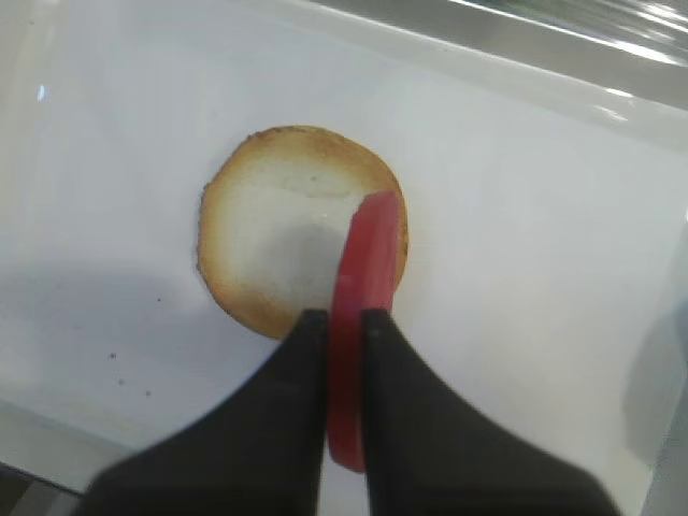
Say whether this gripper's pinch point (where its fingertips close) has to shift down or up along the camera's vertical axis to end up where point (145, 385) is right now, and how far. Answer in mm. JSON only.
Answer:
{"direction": "down", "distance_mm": 43}

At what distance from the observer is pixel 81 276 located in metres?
0.252

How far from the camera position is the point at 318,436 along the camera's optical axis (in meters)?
0.097

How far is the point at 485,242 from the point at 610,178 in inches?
2.46

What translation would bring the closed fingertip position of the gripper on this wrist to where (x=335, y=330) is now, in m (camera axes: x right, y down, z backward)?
(-0.002, -0.004, -0.003)

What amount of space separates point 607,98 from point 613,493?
0.180 meters

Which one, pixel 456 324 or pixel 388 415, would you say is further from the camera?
pixel 456 324

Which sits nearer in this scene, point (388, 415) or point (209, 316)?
point (388, 415)

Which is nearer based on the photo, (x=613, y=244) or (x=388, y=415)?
(x=388, y=415)

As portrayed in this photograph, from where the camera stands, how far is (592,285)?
0.240 meters

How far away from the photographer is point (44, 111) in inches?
9.95

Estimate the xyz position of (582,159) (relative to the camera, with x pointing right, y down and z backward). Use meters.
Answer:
(0.107, -0.037, -0.241)

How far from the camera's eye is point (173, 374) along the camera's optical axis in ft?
0.821

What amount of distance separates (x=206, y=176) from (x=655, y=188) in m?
0.206

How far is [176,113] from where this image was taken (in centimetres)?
25.0

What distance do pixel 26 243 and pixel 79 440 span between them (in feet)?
0.319

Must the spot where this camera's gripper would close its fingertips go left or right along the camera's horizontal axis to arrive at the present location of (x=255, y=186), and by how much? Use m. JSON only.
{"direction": "left", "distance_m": 0.039}

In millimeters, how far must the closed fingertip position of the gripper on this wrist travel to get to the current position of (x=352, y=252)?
26

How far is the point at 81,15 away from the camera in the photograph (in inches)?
9.92

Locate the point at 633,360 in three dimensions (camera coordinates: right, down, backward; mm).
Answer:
(130, 54, -240)

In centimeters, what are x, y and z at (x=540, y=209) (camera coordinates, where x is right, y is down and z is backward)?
(8.9, -1.5, -24.2)

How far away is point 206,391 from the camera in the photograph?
0.249 m

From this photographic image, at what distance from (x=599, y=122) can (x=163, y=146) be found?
202 mm

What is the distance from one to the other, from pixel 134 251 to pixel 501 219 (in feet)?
0.567

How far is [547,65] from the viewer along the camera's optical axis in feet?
0.785
